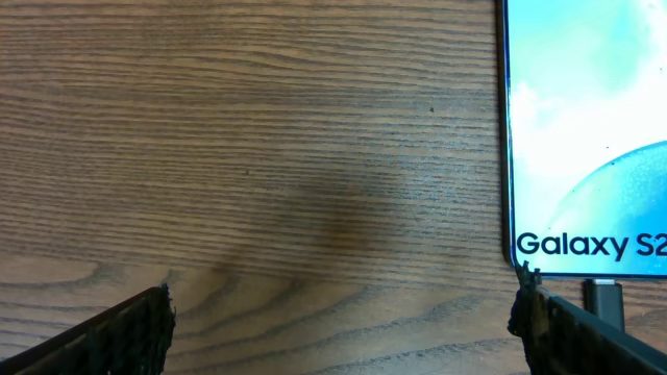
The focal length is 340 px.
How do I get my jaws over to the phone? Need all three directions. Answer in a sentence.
The displacement from the fingertips to the phone in the end-effector frame is 0.107 metres right, 0.061 metres up and 0.084 metres forward.
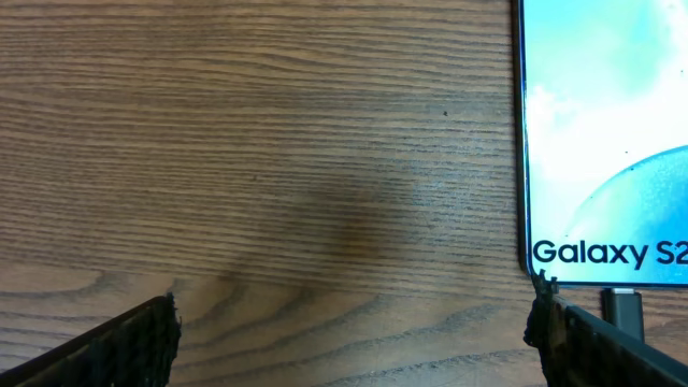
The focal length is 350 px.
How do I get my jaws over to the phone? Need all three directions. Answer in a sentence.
The displacement from the fingertips to the phone in the end-effector frame is 0.107 metres right, 0.063 metres up and 0.085 metres forward.
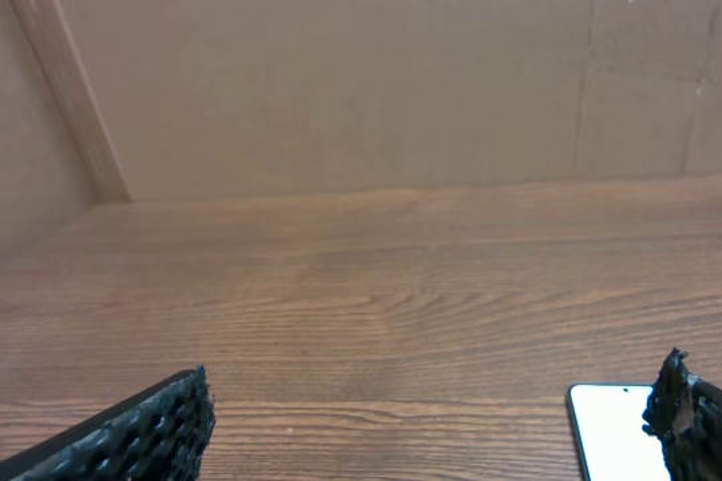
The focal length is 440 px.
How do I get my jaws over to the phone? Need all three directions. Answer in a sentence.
The displacement from the fingertips to the phone in the end-effector frame is 0.120 metres right, 0.151 metres down and 0.102 metres forward.
